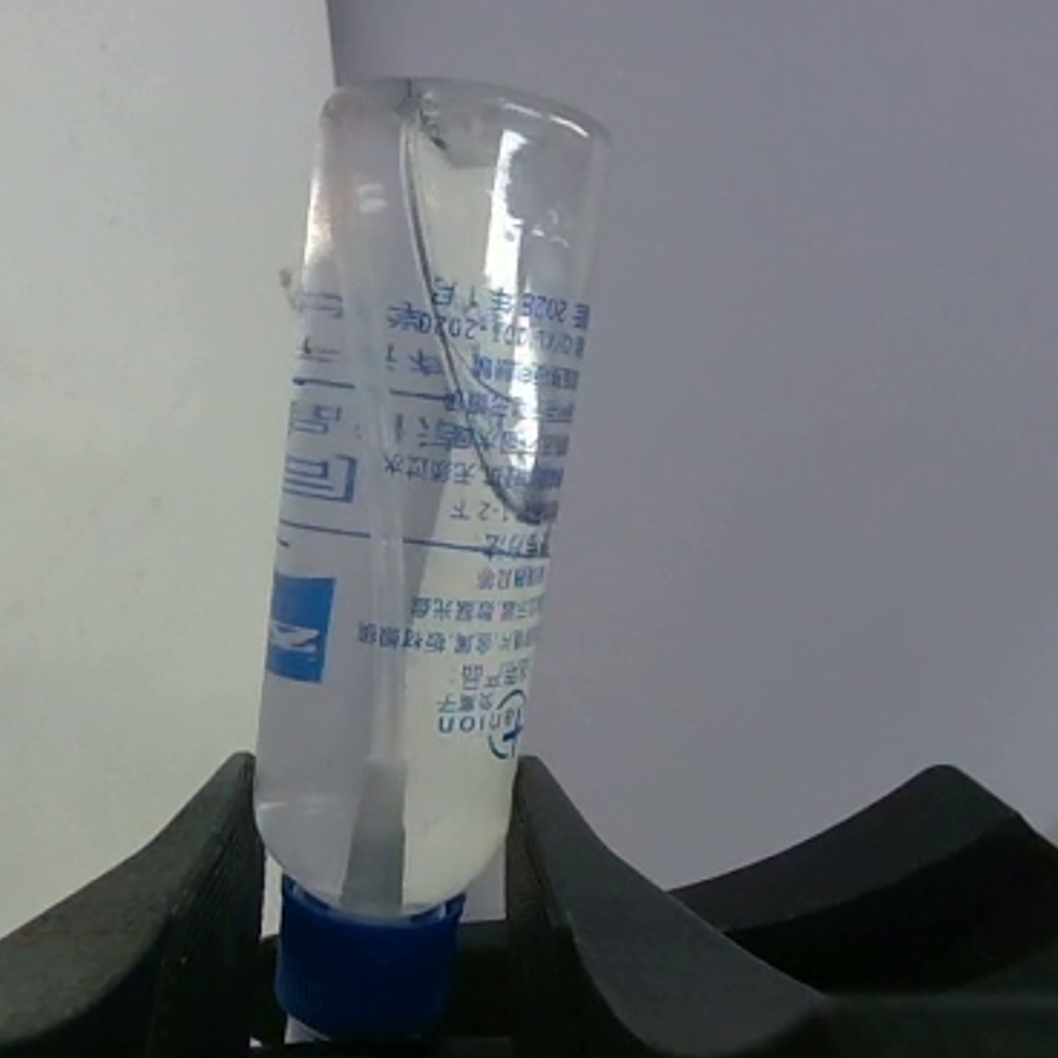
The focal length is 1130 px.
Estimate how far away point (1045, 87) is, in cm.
63.1
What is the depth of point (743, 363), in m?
0.69
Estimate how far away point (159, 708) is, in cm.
46.8
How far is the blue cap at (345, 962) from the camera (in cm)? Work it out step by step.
Actual size ≈ 2.0 cm
Edges: (280, 955), (448, 975)
Size in pixels = √((448 - 280)² + (975 - 955)²) = 169 px
Distance from the camera = focal length × actual size / size in pixels = 1130 × 2.0 / 169 = 13.4 cm
